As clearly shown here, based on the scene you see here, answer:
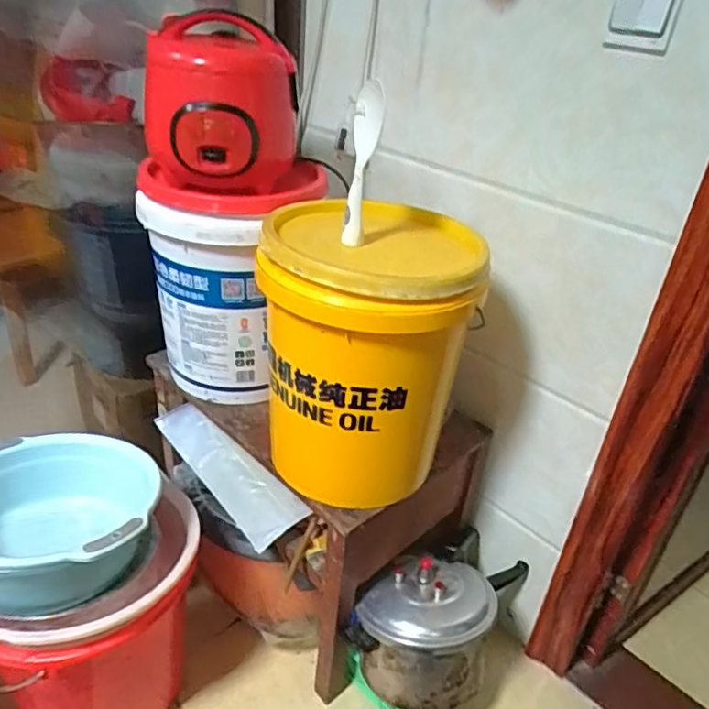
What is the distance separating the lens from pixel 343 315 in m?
0.706

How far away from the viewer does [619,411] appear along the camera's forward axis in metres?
0.911

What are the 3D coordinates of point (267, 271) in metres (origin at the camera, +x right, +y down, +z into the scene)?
(-0.112, -0.106, 0.771)

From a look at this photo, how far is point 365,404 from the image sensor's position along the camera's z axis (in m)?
0.784

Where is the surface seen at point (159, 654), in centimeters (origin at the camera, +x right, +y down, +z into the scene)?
(-34.6, 53.3, 107.0)

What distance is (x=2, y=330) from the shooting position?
1585mm

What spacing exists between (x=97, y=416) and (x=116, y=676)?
0.672 metres

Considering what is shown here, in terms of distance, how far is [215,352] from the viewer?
1030mm

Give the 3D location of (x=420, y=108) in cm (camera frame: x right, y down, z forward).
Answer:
(11.3, -41.8, 102.3)

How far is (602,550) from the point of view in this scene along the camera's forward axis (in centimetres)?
104.8

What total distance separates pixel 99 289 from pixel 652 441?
1.108 m

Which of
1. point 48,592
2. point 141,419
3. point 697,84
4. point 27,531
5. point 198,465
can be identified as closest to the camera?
point 697,84

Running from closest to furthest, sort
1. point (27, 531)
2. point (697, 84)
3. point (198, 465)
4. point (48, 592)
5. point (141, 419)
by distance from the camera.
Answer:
point (697, 84) → point (48, 592) → point (27, 531) → point (198, 465) → point (141, 419)

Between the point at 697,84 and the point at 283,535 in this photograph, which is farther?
the point at 283,535

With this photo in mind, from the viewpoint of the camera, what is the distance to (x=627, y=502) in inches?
38.73

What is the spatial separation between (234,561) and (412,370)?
591 mm

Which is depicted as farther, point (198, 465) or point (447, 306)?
point (198, 465)

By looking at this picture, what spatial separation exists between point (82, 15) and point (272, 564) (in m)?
1.097

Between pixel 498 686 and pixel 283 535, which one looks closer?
pixel 283 535

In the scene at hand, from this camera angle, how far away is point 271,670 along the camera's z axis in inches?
45.21

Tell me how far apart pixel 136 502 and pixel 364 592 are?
41.3 cm

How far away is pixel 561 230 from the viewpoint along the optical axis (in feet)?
2.950

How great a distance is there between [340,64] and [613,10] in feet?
1.700
